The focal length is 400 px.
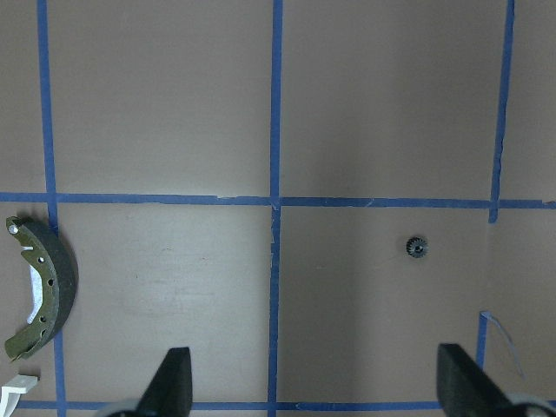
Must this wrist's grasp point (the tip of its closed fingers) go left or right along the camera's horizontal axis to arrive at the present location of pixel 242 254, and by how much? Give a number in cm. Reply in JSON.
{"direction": "left", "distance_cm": 5.4}

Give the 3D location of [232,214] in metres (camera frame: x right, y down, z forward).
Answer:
(-0.052, 0.004, 0.439)

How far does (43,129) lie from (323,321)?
0.366m

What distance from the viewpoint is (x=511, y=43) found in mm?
425

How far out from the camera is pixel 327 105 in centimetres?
42.8

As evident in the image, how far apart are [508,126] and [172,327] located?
43.1cm

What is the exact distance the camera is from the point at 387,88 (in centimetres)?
42.7

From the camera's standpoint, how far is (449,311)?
0.460m

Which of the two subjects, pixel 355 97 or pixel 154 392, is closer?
pixel 154 392

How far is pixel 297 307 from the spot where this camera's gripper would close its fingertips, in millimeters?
299

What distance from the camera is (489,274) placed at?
456 mm

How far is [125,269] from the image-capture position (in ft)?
1.455

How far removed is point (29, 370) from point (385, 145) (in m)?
0.471

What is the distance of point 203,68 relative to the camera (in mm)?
420

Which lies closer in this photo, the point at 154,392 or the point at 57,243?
the point at 154,392

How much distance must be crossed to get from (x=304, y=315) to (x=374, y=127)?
0.222 metres

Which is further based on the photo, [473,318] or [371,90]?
[473,318]

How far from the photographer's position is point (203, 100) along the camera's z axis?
42.4 cm

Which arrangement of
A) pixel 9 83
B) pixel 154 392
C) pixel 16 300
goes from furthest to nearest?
pixel 16 300 → pixel 9 83 → pixel 154 392

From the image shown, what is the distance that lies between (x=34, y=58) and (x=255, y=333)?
375mm

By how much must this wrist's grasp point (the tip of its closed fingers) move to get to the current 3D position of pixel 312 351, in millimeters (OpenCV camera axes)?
(24, 104, 301)

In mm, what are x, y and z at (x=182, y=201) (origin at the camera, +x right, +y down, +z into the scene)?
(-105, -9, 436)

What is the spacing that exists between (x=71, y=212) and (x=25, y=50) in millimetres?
172

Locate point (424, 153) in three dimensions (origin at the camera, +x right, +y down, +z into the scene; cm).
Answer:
(15.6, -6.2, 43.7)

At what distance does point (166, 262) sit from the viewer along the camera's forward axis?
0.444 meters

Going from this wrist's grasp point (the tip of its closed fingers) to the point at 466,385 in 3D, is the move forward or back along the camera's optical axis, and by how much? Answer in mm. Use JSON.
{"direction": "back", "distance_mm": 40}

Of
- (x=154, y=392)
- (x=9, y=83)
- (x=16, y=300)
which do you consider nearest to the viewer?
(x=154, y=392)
